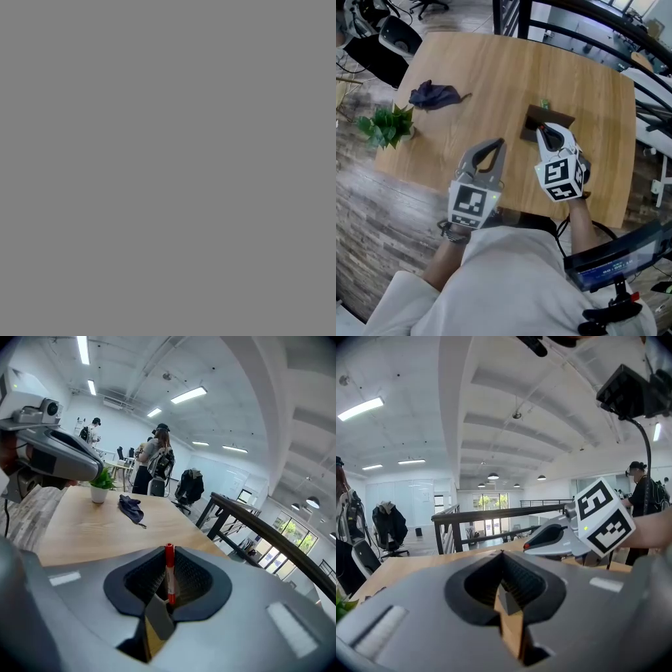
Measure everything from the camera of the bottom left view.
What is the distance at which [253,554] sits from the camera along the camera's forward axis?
449.1cm

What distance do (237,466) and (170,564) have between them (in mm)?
5318

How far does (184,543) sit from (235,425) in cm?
446.4

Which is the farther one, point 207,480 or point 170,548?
point 207,480

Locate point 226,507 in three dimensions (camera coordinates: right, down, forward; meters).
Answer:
(0.395, 0.027, 0.605)

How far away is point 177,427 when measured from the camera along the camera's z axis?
179.93 inches

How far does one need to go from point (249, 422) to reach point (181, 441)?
3685 millimetres

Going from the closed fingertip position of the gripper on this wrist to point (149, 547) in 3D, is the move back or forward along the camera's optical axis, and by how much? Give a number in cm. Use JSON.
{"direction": "forward", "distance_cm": 26.8}

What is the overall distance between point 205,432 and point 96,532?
5899 mm

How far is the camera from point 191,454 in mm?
5846

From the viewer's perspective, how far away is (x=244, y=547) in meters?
4.75

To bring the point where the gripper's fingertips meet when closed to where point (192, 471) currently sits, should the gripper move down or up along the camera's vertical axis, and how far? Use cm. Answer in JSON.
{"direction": "up", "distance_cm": 66.4}

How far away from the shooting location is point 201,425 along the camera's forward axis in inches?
147.53

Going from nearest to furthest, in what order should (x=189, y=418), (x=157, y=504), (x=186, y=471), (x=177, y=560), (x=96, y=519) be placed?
(x=177, y=560) < (x=96, y=519) < (x=157, y=504) < (x=186, y=471) < (x=189, y=418)

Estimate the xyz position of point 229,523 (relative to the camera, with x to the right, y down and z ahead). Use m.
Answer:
(0.969, 0.314, 1.400)

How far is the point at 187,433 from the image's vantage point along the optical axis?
4.90 m

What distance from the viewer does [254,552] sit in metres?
4.48

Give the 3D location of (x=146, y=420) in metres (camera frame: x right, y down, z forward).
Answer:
(-1.113, -4.197, 4.014)

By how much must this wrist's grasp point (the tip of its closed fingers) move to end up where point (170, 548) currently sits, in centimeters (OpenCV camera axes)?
(0.6, 0.1, -0.3)

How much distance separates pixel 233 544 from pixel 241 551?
0.237ft

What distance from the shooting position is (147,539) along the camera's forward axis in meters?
0.41

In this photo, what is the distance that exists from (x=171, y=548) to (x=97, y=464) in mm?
129

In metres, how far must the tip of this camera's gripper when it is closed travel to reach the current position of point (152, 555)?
0.02

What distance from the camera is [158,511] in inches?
25.83

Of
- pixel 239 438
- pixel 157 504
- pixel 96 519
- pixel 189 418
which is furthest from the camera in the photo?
pixel 189 418

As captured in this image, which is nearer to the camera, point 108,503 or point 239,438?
point 108,503

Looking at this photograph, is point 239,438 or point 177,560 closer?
point 177,560
